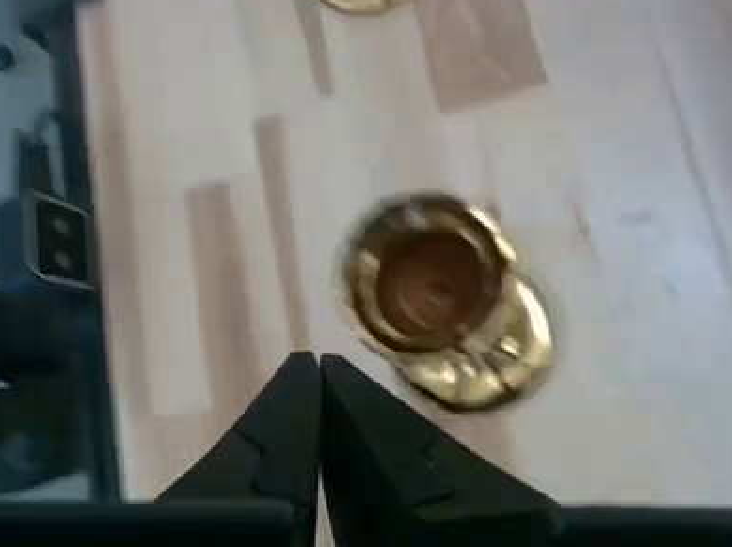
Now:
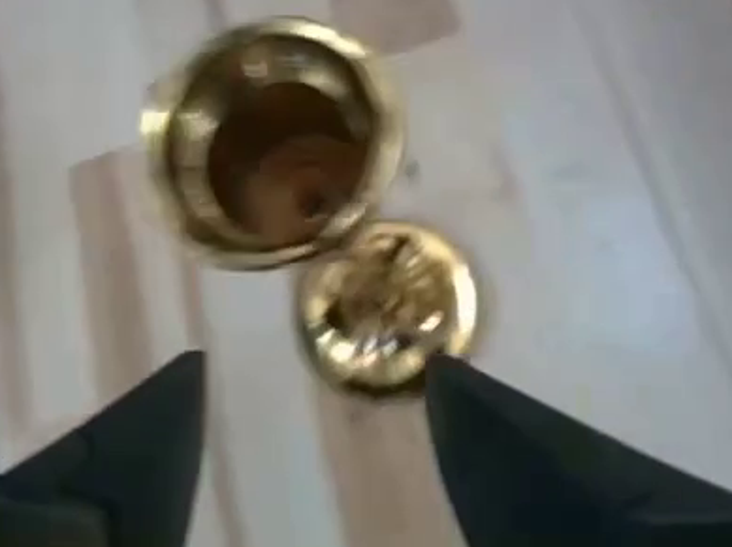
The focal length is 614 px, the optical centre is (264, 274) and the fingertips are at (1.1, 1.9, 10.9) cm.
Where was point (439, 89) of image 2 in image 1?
[523, 136]
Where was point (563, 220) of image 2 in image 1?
[630, 259]
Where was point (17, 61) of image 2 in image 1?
[138, 93]
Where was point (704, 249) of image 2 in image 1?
out of view
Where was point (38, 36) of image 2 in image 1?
[157, 72]
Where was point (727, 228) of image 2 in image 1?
out of view
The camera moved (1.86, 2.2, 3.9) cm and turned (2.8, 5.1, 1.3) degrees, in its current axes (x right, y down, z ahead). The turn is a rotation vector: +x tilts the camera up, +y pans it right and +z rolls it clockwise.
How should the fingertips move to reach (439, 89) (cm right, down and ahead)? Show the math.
Same point in image 1: (523, 136)
Lens distortion: small
With the camera's turn undone = (523, 136) rotated by (-2.8, -5.1, -1.3) degrees = (456, 166)
Disparity in y = 166 - 89 = 77 px
Pixels from centre = 166 - 274 = -108 px
Depth = (focal length × move down - pixels from centre × move ahead) / disparity = (614 × 2.2 - (-108) × 3.9) / 77 = (1350.8 - (-421.2)) / 77 = 1772 / 77 = 23.0 cm
Right of the camera = (x - centre x) × depth / focal length = (439 - 264) × 23.0 / 614 = 6.6 cm
Down from the camera = (y - centre y) × depth / focal length = (89 - 274) × 23.0 / 614 = -6.9 cm
From the fingertips = (right, down, depth) - fingertips = (6.6, -6.9, 23.0) - (1.1, 1.9, 10.9) = (5.5, -8.8, 12.1) cm
Between the fingers? no
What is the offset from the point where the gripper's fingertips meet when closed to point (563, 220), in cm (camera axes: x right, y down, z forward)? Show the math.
Same point in image 1: (630, 259)
Lens distortion: small
With the camera's turn undone = (630, 259) rotated by (-2.8, -5.1, -1.3) degrees = (559, 282)
Disparity in y = 282 - 220 = 62 px
Pixels from centre = 282 - 274 = 8 px
Depth = (focal length × move down - pixels from centre × move ahead) / disparity = (614 × 2.2 - 8 × 3.9) / 62 = (1350.8 - 31.2) / 62 = 1319.6 / 62 = 21.3 cm
Right of the camera = (x - centre x) × depth / focal length = (563 - 264) × 21.3 / 614 = 10.4 cm
Down from the camera = (y - centre y) × depth / focal length = (220 - 274) × 21.3 / 614 = -1.9 cm
From the fingertips = (right, down, depth) - fingertips = (10.4, -1.9, 21.3) - (1.1, 1.9, 10.9) = (9.3, -3.8, 10.4) cm
Between the fingers? no
